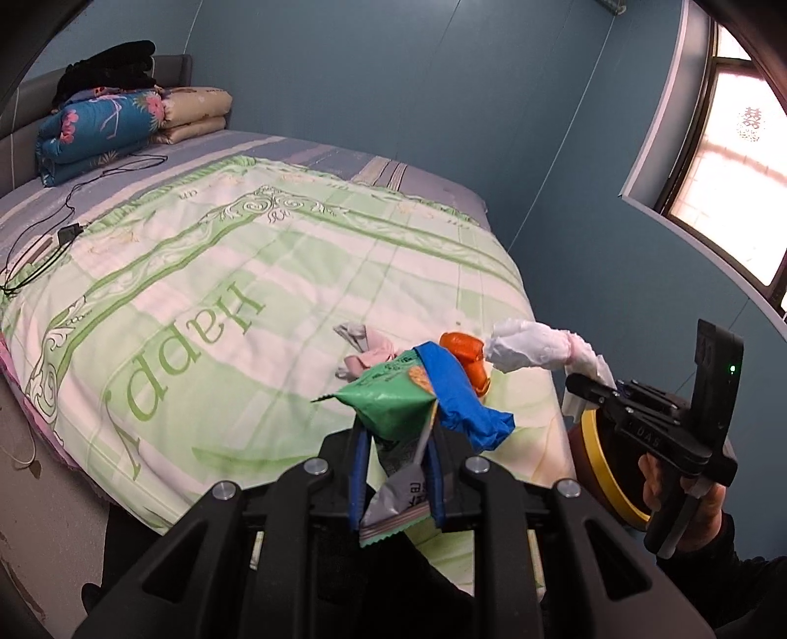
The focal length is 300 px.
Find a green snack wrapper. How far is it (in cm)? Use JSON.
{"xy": [392, 398], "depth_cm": 9.9}
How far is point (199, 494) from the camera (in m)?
0.187
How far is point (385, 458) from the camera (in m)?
0.107
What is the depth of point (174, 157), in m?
0.868
